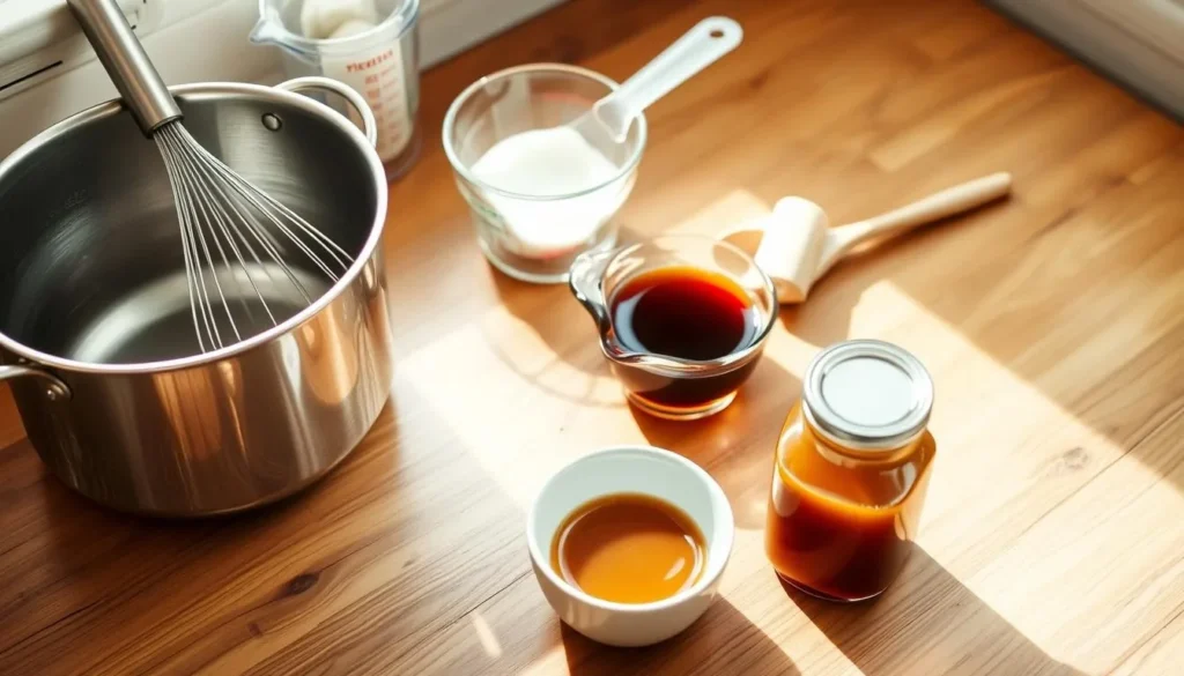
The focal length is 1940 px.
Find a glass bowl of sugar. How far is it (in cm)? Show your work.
Position in the image: (540, 168)
Edges: (522, 66), (559, 282)
Size in pixels = sqrt((559 - 522)^2 + (282 - 66)^2) = 219 px
Actual size: about 11.3 cm
Distance from the camera = focal length * actual size / size in pixels = 1940 * 11.3 / 219 = 100.1 cm
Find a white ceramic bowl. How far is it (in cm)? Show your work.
Position in the image: (645, 482)
Edges: (600, 640), (657, 448)
Size in pixels = sqrt((657 - 600)^2 + (640 - 448)^2) = 200 px
Actual size: about 8.8 cm
Distance from the camera = focal length * actual size / size in pixels = 1940 * 8.8 / 200 = 85.4 cm
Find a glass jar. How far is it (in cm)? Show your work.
Position in the image: (850, 473)
Edges: (824, 598), (879, 342)
Size in pixels = sqrt((879 - 824)^2 + (598 - 342)^2) = 262 px
Actual size: about 11.1 cm
Distance from the camera = focal length * actual size / size in pixels = 1940 * 11.1 / 262 = 82.2 cm
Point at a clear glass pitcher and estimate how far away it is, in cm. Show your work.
Position in the image: (668, 370)
Edges: (606, 251), (734, 398)
Size in pixels = sqrt((734 - 606)^2 + (398 - 251)^2) = 195 px
Actual size: about 9.3 cm
Distance from the camera = focal length * actual size / size in pixels = 1940 * 9.3 / 195 = 92.5 cm
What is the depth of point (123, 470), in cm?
84.4
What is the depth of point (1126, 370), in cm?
95.3
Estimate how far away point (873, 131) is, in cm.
107.5
